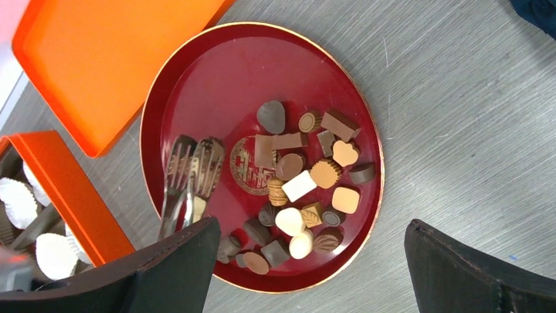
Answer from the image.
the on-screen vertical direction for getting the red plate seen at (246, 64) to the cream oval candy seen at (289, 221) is down
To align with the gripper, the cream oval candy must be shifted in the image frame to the right.
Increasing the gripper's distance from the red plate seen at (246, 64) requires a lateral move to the right.
